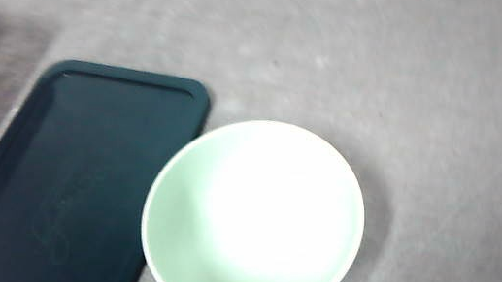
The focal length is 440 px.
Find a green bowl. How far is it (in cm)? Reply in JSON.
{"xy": [253, 222], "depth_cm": 32.7}
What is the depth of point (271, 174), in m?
0.338
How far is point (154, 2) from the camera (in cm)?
43.6
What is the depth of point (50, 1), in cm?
45.1
